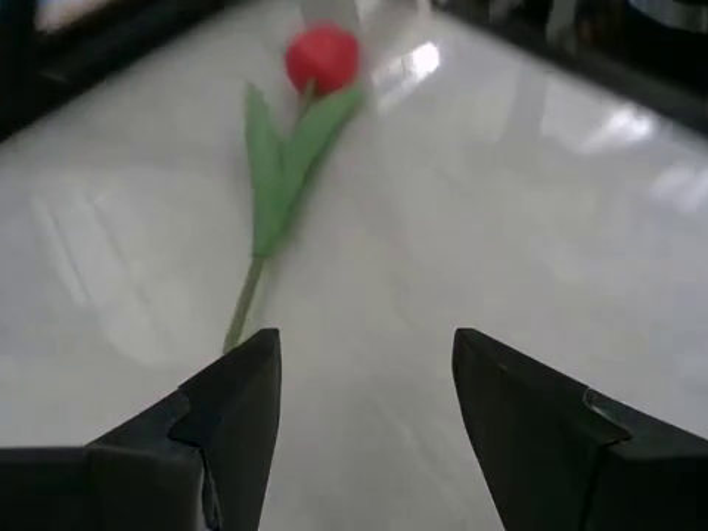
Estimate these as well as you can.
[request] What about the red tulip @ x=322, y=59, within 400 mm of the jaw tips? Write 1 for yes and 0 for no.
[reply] 1
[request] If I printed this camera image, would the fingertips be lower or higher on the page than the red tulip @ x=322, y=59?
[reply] lower
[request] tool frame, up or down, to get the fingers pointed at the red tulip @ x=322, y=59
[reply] up
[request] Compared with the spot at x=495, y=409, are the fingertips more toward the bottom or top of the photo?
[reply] top
